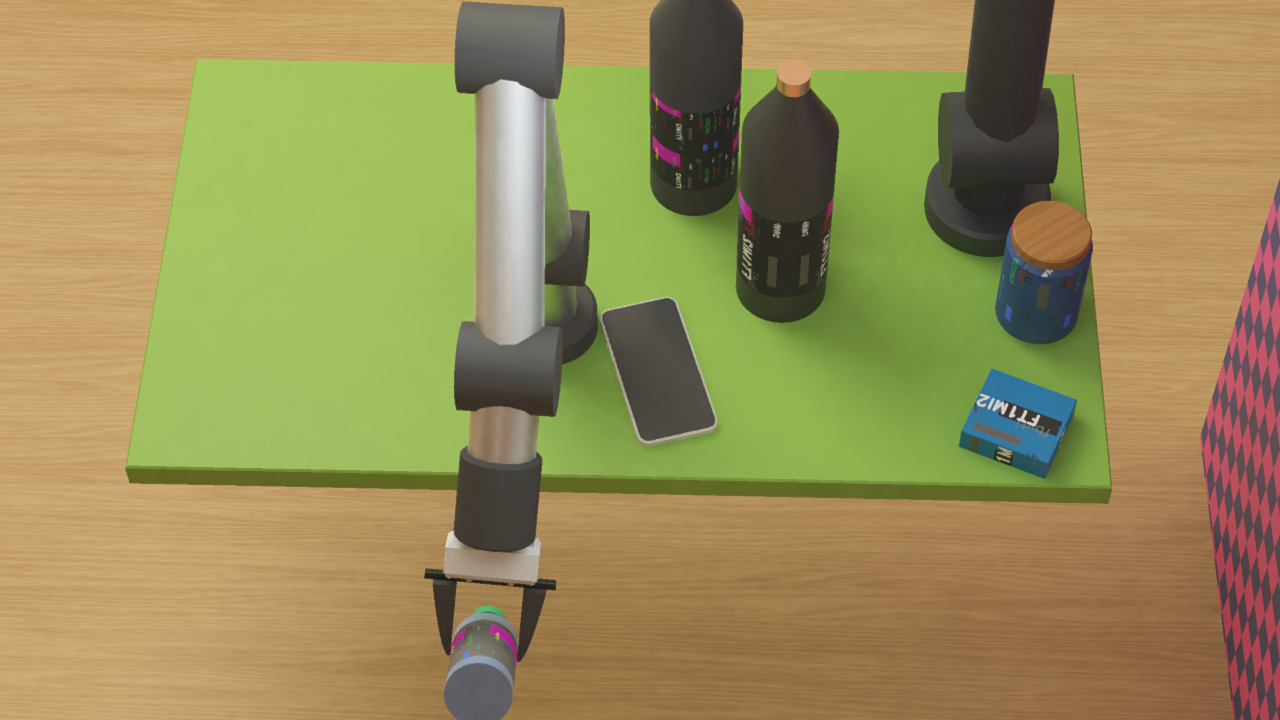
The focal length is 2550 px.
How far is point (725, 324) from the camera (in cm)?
246.6
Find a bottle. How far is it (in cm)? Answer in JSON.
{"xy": [786, 199], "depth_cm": 231.3}
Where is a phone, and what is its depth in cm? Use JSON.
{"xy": [658, 372], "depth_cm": 242.3}
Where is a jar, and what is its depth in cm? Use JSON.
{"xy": [1044, 272], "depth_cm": 235.7}
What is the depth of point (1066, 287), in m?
2.374
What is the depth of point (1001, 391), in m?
2.384
